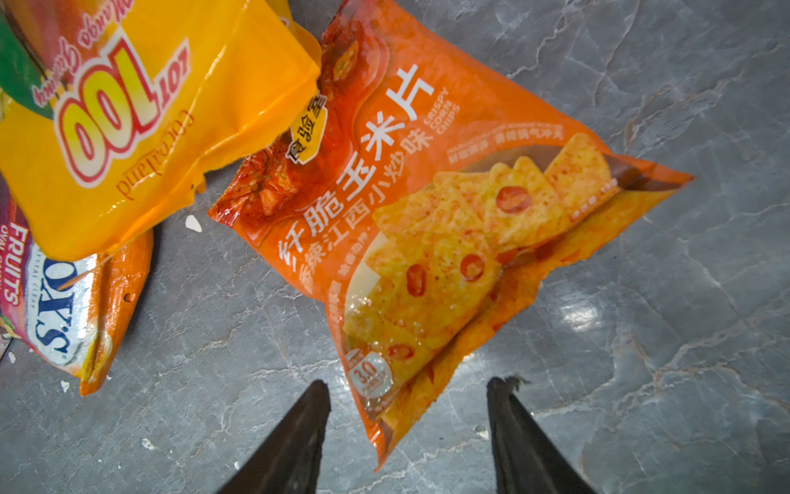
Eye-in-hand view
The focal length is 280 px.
From the current fingertip position, the orange chip packet at column 426, row 223 is reached by moving 0.01 metres to the right, 0.05 metres up and 0.02 metres forward.
